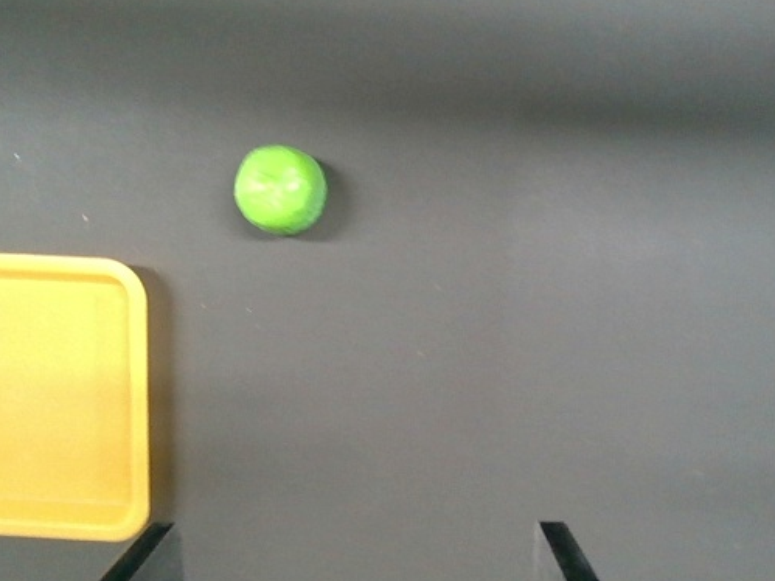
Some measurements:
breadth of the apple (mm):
78
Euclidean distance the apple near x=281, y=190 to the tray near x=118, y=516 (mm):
348
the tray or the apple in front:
apple
